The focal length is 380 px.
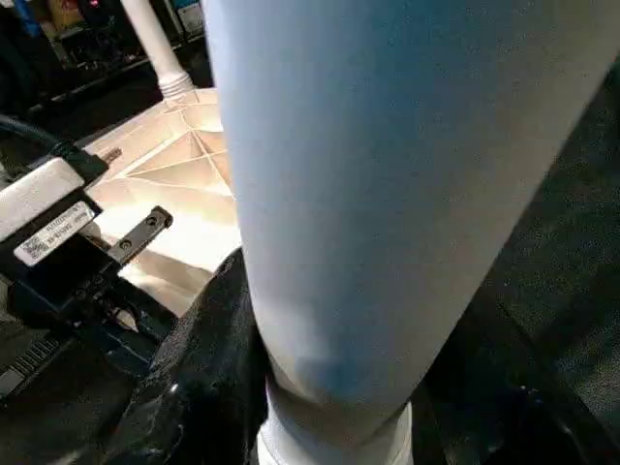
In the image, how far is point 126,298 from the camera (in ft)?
0.720

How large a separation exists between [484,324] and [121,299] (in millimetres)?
205

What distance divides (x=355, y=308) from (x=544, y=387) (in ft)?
0.110

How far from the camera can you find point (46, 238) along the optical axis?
156mm

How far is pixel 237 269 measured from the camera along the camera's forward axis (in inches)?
3.19

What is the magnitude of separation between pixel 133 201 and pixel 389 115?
0.425m

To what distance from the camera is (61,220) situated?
0.160 meters

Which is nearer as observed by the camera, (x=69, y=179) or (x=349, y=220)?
(x=349, y=220)

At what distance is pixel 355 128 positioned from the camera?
0.137ft

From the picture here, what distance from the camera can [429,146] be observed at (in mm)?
42

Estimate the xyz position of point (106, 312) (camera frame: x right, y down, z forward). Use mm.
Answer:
(-115, 43, 215)

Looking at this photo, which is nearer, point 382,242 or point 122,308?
point 382,242

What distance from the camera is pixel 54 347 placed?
0.218 m

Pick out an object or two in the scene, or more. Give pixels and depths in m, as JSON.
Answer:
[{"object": "leg", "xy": [387, 194], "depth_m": 0.046}]

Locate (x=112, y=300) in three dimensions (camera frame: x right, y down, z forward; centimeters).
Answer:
(-11.3, 3.7, 21.9)

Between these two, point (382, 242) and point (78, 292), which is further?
point (78, 292)

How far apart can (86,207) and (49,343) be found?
0.342ft

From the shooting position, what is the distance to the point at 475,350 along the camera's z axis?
0.070 metres
